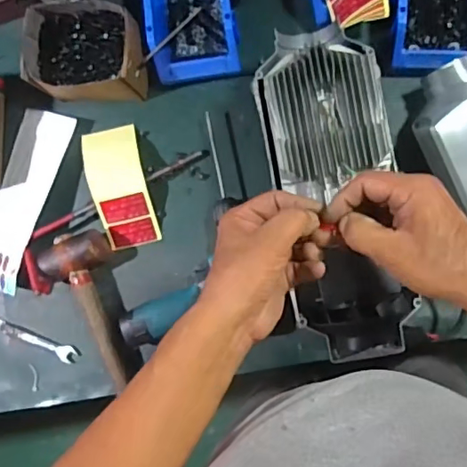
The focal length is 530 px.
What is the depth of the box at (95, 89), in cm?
72.6
